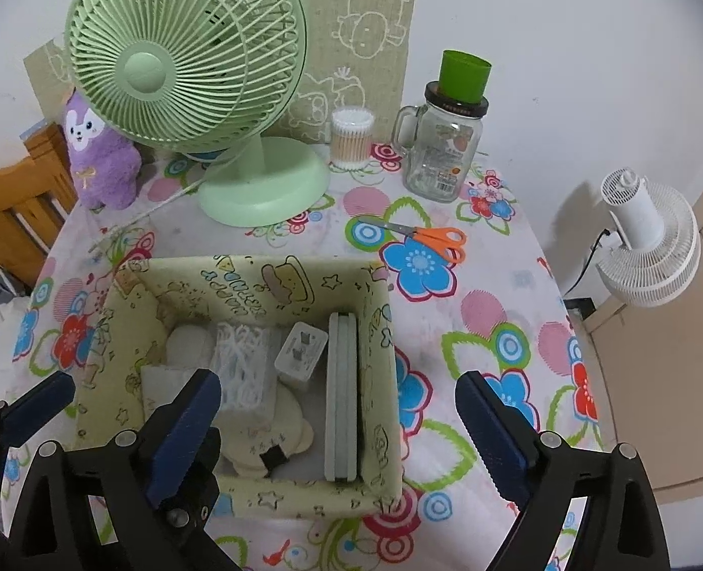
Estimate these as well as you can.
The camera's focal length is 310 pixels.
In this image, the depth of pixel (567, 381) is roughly 25.7 centimeters.
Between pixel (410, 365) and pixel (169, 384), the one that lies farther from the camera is pixel (410, 365).
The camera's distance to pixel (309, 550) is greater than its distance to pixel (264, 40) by 2.7 centimeters.
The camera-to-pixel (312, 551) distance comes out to 17.2 centimeters.
